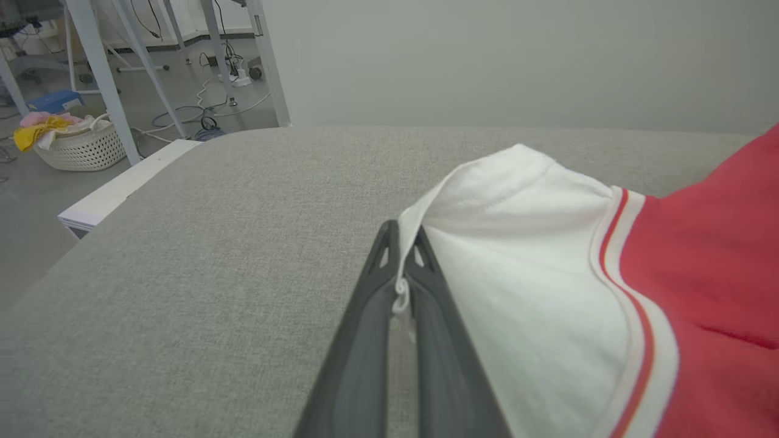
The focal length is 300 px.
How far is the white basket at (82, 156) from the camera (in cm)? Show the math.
Actual size ≈ 13.7 cm
Endpoints: (72, 132), (88, 171)
Size in the image = √((88 − 72)² + (171 − 132)²) = 42 px
Distance from the camera = focal length × actual size ÷ size in the image = 300 × 13.7 ÷ 42 = 97.9 cm
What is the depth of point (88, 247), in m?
0.248
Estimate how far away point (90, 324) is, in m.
0.184
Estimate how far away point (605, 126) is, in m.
0.594
